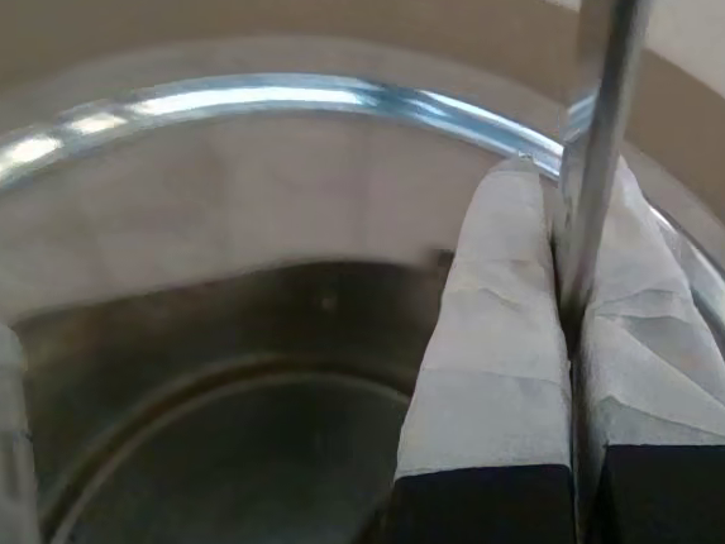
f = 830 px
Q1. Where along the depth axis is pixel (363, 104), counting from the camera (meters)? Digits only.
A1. 0.201

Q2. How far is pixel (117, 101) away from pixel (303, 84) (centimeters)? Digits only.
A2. 4.2

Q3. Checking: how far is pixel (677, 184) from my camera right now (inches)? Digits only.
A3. 7.9

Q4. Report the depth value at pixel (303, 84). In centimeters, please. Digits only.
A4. 19.9

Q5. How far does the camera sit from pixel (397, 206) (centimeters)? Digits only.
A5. 19.7

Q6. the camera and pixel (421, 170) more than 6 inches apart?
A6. Yep

